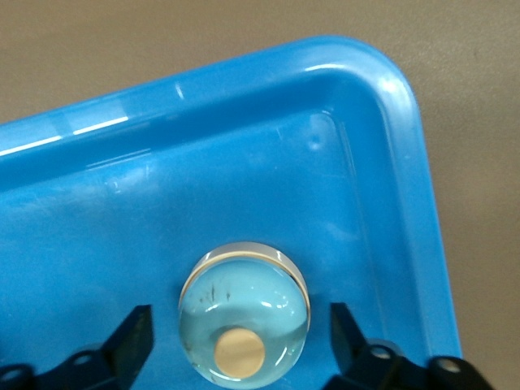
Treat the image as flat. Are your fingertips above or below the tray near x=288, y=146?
below
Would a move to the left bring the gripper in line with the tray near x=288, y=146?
no
